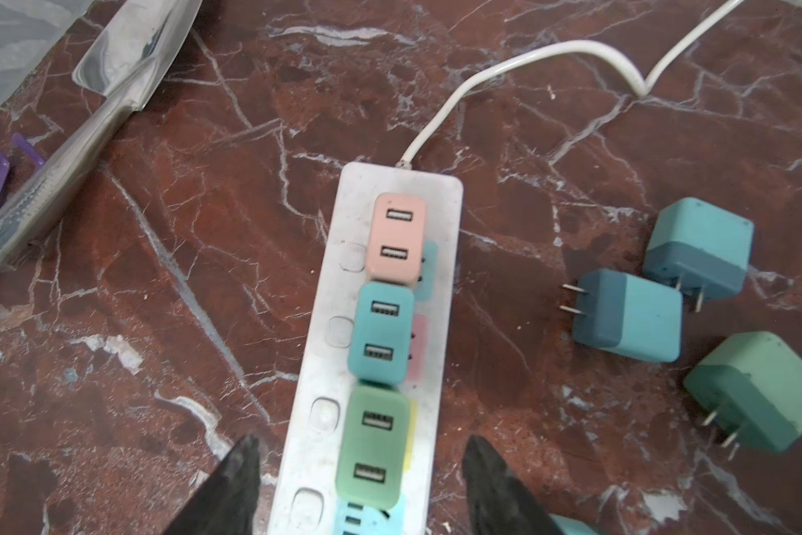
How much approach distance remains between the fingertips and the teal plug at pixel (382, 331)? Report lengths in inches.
~2.4 in
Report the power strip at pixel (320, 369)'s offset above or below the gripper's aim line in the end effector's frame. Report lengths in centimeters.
5.3 cm down
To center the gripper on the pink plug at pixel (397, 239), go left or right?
right
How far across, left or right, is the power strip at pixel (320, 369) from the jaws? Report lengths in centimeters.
2.3 cm left
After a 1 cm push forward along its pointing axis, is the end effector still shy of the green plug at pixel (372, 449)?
yes
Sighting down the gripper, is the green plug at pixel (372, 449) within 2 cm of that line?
no
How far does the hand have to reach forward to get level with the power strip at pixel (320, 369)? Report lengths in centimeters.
~8.5 cm
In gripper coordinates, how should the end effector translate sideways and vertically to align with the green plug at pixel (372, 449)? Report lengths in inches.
0.2 in right; 1.6 in down
